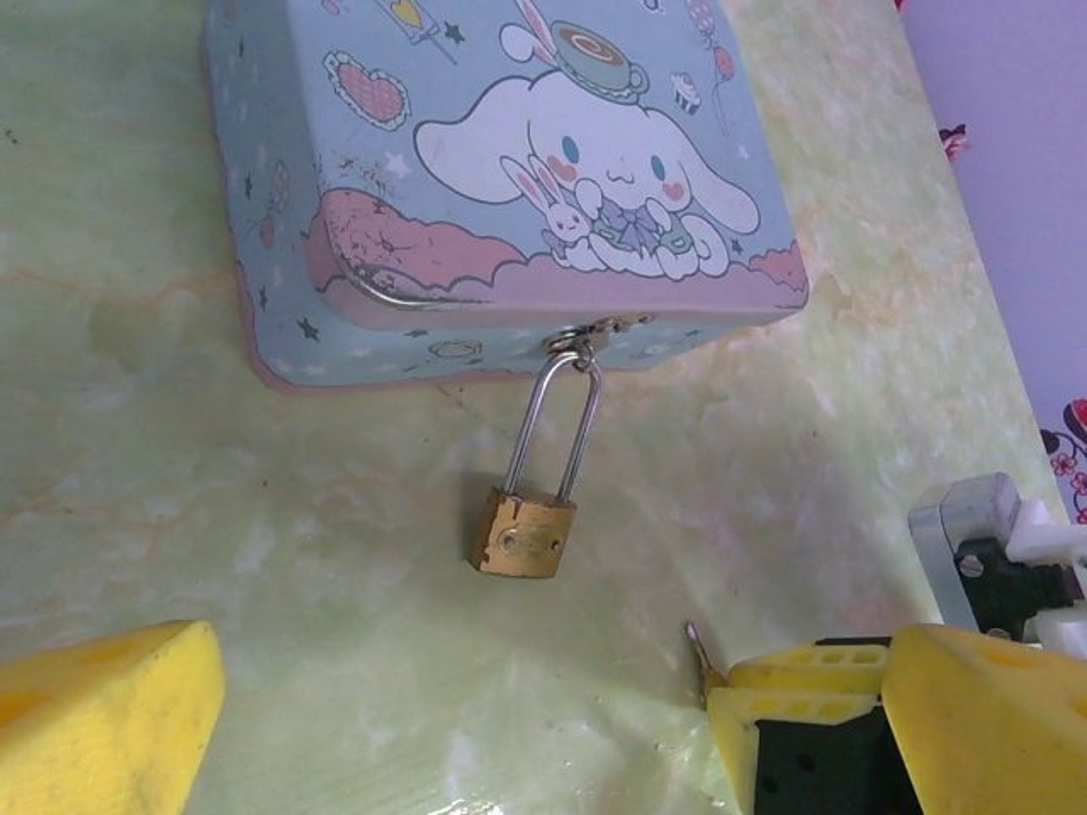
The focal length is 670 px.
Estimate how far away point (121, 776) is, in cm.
7.4
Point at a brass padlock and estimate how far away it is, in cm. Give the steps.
Location: (527, 530)
Edge pixels: (509, 577), (581, 347)
Size in the image = sqrt((581 - 509)^2 + (577 - 347)^2) = 241 px
Physical size: about 7.4 cm
Distance = focal length * physical size / size in the image = 670 * 7.4 / 241 = 20.6 cm
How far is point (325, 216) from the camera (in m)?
0.131
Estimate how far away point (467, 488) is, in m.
0.218
